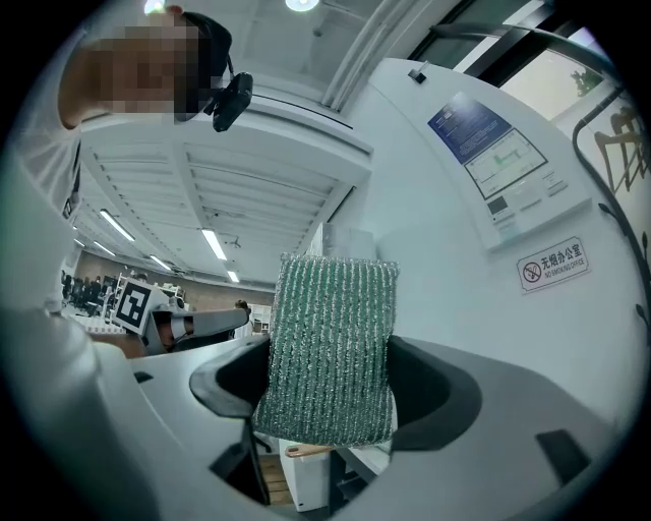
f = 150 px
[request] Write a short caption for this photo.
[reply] Gripper holding a scrubbing pad in an office
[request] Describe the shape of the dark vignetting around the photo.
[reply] Dark, rounded fisheye corners
[request] Find how much deeper the point at 326,172 is than the green-and-silver scrubber at pixel 332,346 in this image. Give it in meters. A rough figure will do. Format: JSON
[reply] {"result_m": 1.20}
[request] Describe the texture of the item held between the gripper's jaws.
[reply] Ribbed, sparkly woven mesh
[request] Compute the norm of the vector from the point at 329,150 to the green-and-silver scrubber at pixel 332,346. Give it in meters. A rough figure will do. Format: JSON
[reply] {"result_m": 1.39}
